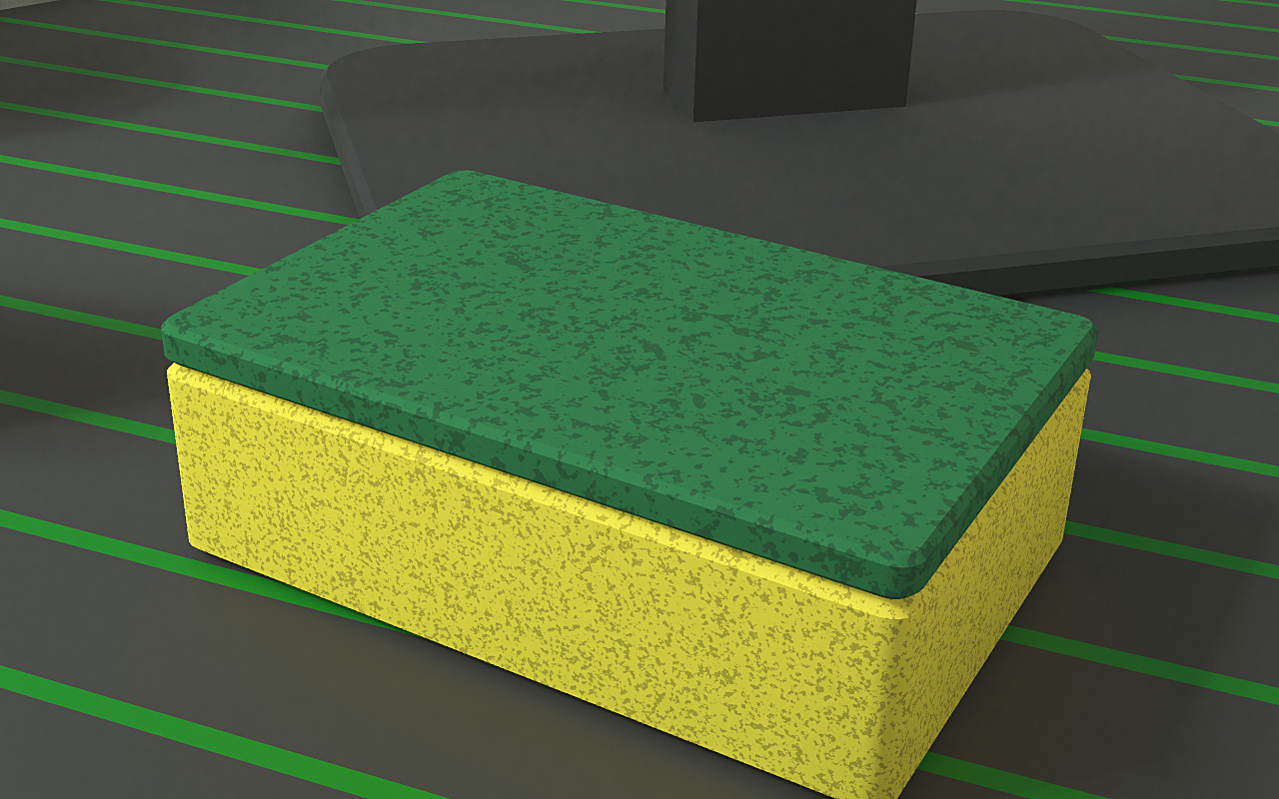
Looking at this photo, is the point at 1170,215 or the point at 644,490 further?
the point at 1170,215

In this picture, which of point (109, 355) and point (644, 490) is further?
point (109, 355)

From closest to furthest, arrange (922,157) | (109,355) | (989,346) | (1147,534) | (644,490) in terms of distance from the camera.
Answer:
(644,490) < (989,346) < (1147,534) < (109,355) < (922,157)

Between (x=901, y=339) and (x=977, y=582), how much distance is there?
0.04 meters

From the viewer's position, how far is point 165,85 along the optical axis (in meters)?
0.44

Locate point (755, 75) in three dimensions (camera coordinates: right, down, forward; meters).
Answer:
(0.028, -0.077, 0.391)

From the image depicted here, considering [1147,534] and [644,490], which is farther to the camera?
[1147,534]

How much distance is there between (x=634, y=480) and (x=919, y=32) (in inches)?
11.87

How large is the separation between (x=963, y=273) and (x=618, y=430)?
14.0cm

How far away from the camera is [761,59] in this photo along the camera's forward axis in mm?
390

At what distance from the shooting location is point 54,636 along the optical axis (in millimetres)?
228

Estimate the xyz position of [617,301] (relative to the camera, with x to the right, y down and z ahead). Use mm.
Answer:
(-3, -14, 238)

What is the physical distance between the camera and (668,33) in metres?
0.40

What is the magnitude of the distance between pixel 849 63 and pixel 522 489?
221 mm

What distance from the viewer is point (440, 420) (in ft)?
0.68

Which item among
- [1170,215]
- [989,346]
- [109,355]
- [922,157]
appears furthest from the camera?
[922,157]

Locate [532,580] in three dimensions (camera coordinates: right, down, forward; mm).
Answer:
(-14, 23, 211)

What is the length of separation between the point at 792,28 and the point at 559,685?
0.713 ft

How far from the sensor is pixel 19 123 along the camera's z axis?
16.18 inches

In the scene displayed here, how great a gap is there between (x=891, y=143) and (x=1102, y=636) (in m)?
0.18

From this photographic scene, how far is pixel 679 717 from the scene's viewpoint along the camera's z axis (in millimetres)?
208

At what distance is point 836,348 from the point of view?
0.742ft

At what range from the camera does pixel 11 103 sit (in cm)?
42.4
